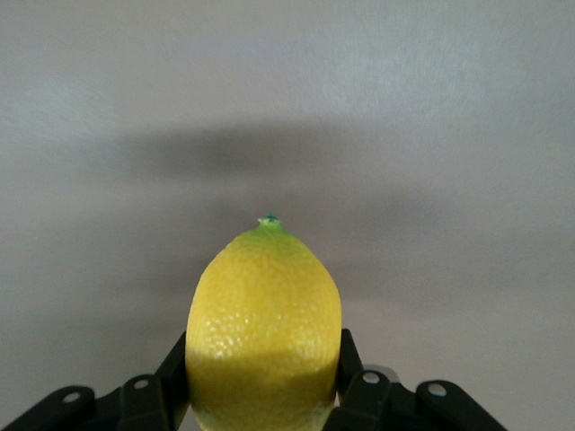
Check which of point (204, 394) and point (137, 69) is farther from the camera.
point (137, 69)
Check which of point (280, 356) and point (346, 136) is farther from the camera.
point (346, 136)
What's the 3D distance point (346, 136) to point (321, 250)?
2.9 inches
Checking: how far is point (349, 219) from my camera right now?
8.7 inches
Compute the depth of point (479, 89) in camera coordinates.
7.6 inches
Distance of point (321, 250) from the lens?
9.0 inches
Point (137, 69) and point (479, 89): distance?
7.8 inches
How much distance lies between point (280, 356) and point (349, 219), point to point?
4.9 inches
